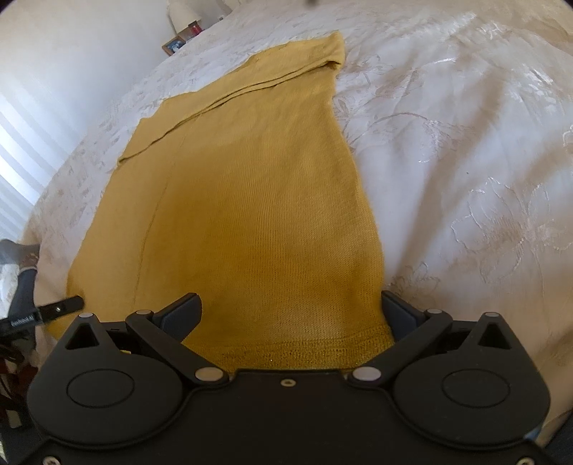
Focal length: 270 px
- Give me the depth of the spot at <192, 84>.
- Approximately 0.473 m.
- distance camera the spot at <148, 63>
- Somewhere near 1.282 m.
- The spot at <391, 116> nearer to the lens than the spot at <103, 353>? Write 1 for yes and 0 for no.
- 0
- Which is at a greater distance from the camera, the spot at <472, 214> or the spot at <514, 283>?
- My answer is the spot at <472, 214>.
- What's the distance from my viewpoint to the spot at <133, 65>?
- About 1.205 m from the camera.
